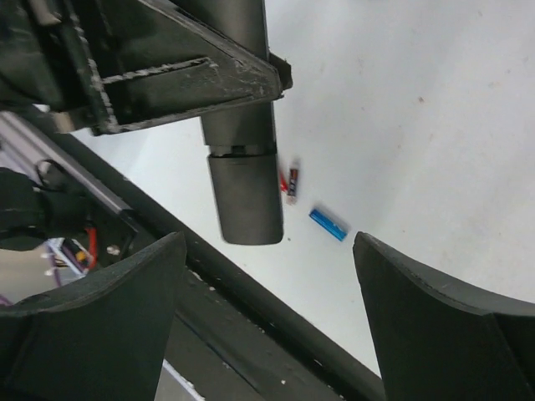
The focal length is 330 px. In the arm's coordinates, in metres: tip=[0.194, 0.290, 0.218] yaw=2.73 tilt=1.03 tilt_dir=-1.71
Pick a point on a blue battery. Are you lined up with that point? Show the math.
Blue battery: at (316, 215)
Going straight down, the gripper lands at: (351, 234)
Gap right in the image ≈ -0.034 m
Gap up in the image ≈ 0.020 m
Image right, in the arm's axes = (cos(yaw), sin(yaw)) = (cos(2.73), sin(2.73)) = (-0.916, 0.400)
Image up, in the arm's axes = (-sin(yaw), cos(yaw)) = (-0.400, -0.916)
Move = gap right × image right + gap up × image up = -0.034 × (-0.916, 0.400) + 0.020 × (-0.400, -0.916) = (0.023, -0.032) m
Target = tip + move = (0.194, 0.290) + (0.023, -0.032) = (0.217, 0.258) m
Length of the move = √(0.023² + (-0.032)²) = 0.039 m
Lined up (within 0.02 m)? 0.039 ≥ 0.02, so no
